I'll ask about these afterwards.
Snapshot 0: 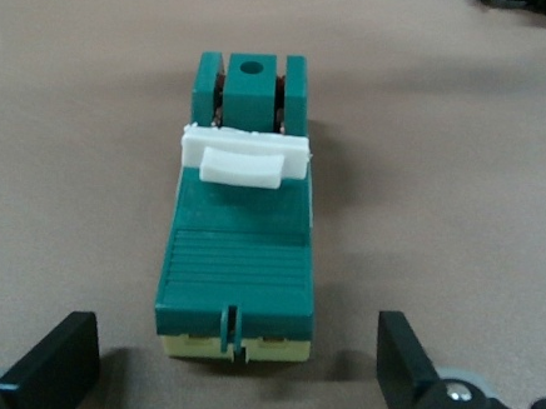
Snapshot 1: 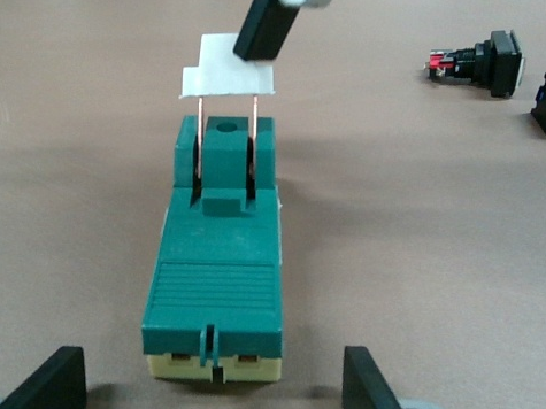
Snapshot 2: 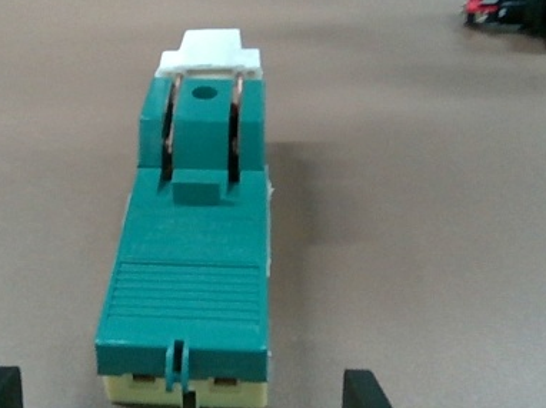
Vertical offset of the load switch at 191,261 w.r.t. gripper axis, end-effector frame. 4.4 cm up
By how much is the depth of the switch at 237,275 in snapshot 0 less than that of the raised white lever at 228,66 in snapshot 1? 5.3 cm
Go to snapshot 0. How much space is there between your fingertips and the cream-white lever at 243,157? 6.7 cm
